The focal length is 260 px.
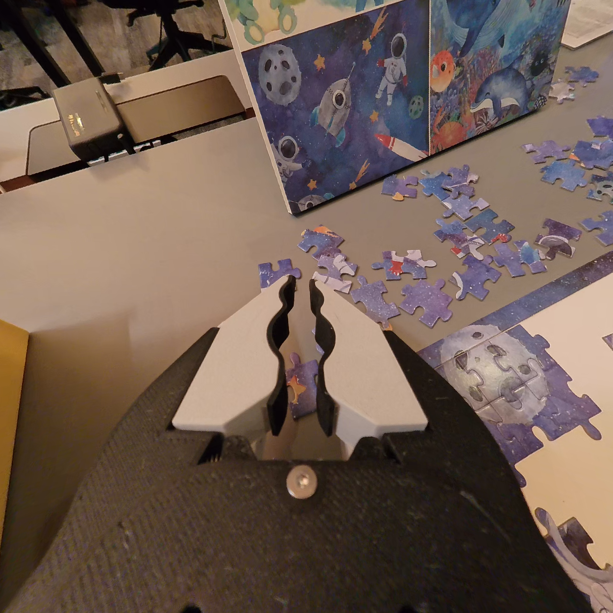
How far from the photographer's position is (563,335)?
0.175 meters

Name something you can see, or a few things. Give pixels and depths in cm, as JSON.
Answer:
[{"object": "puzzle board", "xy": [547, 292], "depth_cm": 18.9}, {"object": "orange star", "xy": [302, 384], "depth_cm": 17.3}, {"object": "assembled moon", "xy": [491, 368], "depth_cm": 16.9}, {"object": "picture box", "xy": [348, 99], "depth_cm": 20.2}]

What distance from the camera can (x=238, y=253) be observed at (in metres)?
0.223

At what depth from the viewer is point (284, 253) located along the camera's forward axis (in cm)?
22.0

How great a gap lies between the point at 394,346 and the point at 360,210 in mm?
179

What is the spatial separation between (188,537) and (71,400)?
0.197m

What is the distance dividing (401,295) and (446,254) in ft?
0.181

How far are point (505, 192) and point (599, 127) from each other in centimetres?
14.3

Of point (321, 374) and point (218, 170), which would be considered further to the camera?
point (218, 170)

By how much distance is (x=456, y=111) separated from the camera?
24.1 cm

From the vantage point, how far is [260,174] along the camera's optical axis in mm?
263

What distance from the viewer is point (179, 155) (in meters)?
0.283

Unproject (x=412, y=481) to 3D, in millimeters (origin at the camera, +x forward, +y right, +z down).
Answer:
(50, 21, 34)

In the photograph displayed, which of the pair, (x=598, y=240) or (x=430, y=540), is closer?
(x=430, y=540)

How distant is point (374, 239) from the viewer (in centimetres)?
22.1

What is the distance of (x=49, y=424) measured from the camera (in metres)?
0.171

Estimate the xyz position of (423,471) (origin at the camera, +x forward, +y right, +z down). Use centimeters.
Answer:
(5.6, 2.5, 3.6)

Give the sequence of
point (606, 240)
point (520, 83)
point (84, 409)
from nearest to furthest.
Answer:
point (84, 409)
point (606, 240)
point (520, 83)
